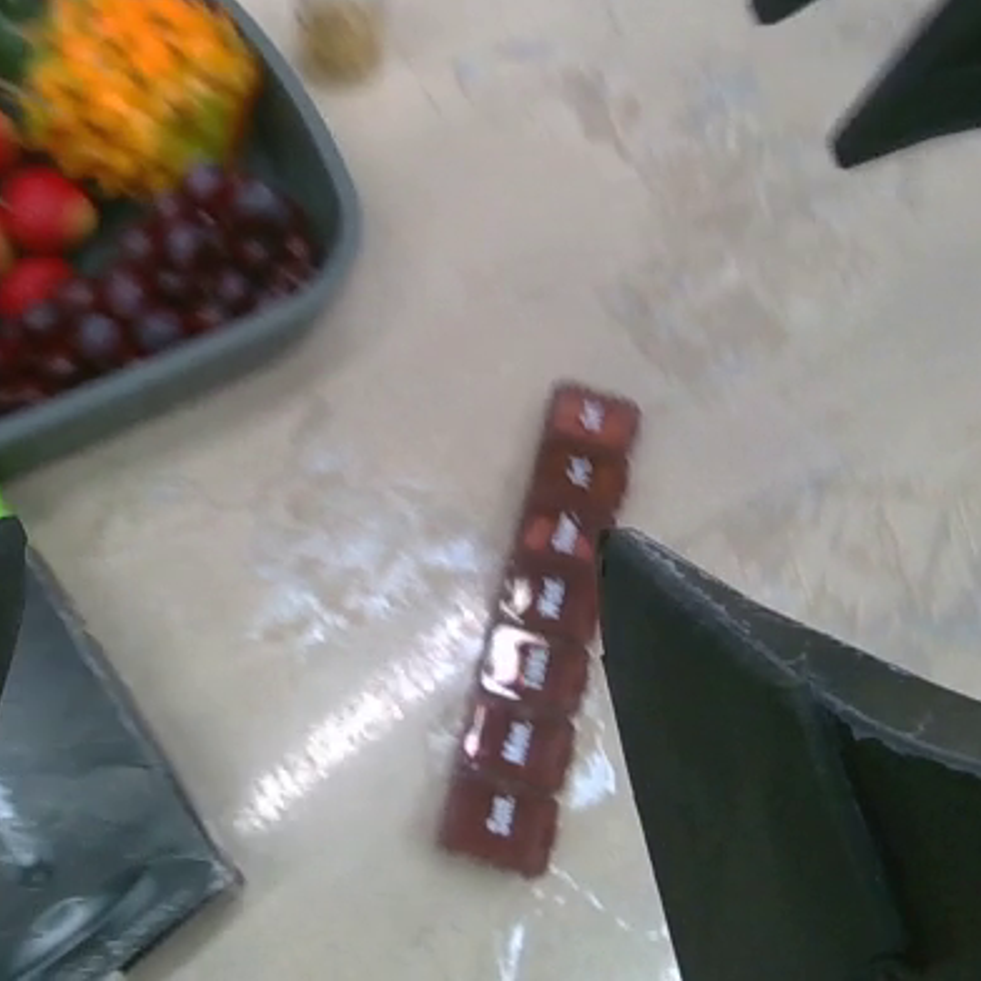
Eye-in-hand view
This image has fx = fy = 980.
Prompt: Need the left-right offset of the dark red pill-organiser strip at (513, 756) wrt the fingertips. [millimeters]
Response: Right 64 mm.

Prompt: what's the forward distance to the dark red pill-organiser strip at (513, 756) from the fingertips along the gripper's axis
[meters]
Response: 0.054 m.

